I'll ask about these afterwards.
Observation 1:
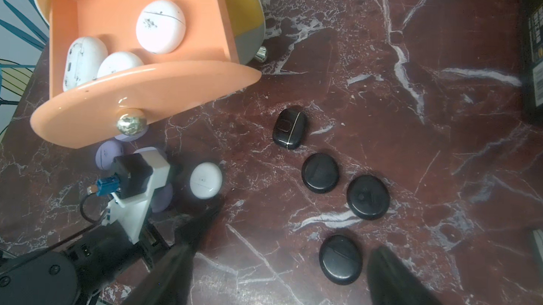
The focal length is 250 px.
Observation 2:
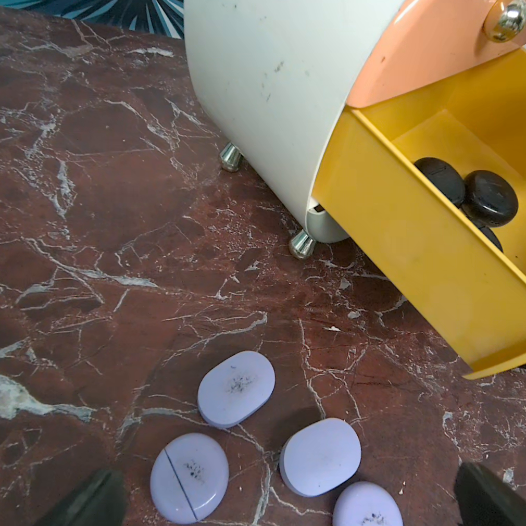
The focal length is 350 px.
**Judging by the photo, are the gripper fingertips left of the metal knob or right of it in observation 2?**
left

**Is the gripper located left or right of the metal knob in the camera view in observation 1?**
right

